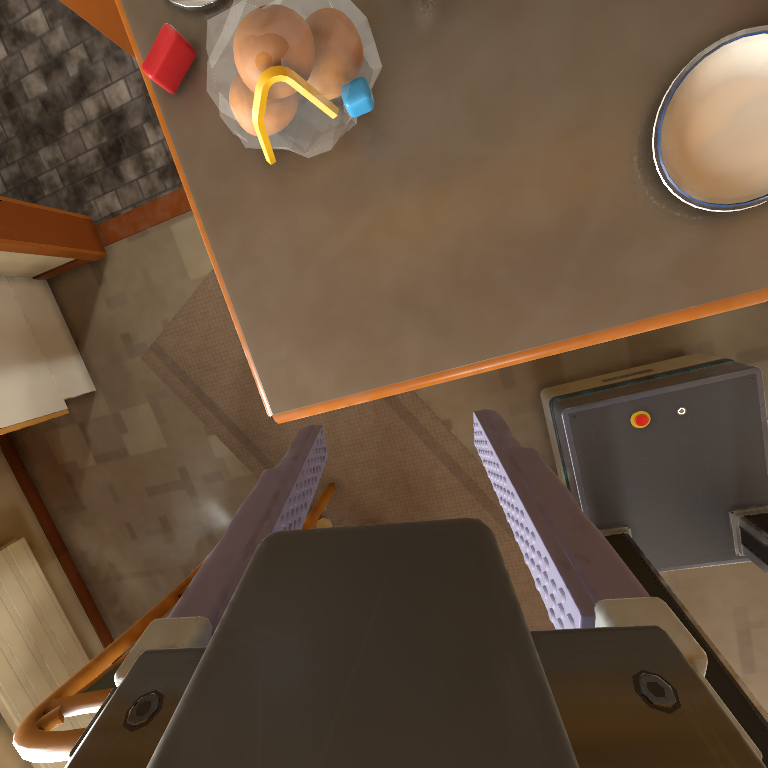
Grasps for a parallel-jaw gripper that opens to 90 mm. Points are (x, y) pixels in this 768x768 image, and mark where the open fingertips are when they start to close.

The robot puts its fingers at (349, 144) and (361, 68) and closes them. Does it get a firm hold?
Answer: Yes

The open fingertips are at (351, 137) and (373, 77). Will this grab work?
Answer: Yes

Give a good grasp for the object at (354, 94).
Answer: [[340, 121], [385, 92]]

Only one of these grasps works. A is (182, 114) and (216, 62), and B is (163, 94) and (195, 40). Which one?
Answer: B

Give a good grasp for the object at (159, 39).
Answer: [[157, 98], [197, 31]]

